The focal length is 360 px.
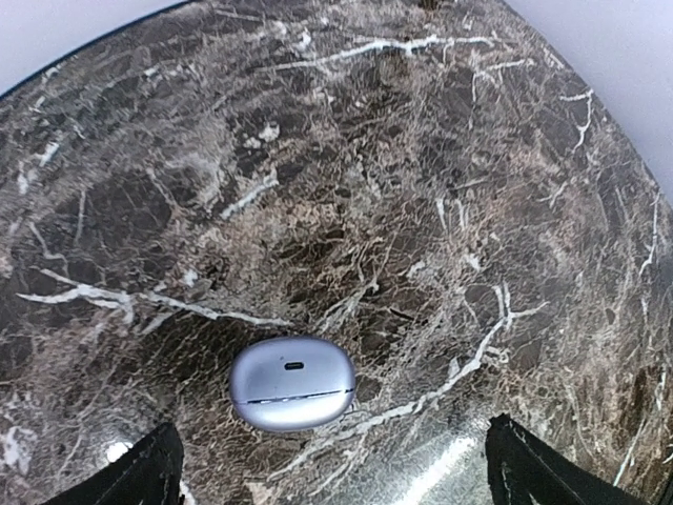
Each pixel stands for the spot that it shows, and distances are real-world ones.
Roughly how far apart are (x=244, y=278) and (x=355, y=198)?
0.09 metres

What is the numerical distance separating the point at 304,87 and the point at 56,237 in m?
0.20

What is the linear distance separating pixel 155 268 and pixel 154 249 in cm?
1.1

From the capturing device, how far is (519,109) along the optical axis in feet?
1.01

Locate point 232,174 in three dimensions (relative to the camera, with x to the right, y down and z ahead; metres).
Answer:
(-0.059, -0.049, 0.216)

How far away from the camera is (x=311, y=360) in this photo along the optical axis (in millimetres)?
168

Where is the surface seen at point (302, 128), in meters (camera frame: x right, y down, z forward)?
(-0.017, -0.086, 0.237)

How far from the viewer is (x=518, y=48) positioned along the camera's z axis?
0.35 m

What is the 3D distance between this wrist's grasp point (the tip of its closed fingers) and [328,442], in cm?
10.2

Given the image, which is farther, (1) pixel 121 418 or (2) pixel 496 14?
(2) pixel 496 14

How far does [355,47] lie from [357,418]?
28.5 cm

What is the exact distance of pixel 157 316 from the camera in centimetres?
18.1

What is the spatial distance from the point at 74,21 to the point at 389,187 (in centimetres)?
30.5

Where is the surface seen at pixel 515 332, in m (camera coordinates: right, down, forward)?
(0.133, 0.056, 0.229)

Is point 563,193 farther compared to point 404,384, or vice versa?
point 563,193

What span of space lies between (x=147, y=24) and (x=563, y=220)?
40.4 centimetres

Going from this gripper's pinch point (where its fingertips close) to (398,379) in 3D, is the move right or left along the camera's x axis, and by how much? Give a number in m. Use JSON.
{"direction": "right", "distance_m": 0.039}

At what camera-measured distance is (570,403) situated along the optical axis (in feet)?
0.73

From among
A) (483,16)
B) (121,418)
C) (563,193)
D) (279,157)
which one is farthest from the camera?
(483,16)

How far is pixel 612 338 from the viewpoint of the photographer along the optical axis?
0.828 feet

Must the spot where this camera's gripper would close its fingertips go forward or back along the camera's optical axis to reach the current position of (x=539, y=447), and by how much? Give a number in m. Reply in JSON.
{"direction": "back", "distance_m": 0.024}

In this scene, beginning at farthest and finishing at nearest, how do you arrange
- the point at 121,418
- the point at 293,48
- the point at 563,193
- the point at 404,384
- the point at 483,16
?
the point at 483,16, the point at 563,193, the point at 293,48, the point at 404,384, the point at 121,418

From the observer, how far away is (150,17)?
0.25 meters

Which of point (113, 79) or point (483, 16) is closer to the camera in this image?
point (113, 79)

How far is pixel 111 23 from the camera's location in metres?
0.24

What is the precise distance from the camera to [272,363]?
0.16 metres

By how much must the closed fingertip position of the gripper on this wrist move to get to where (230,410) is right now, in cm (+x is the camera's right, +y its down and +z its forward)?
(-5.4, 2.9, 8.3)
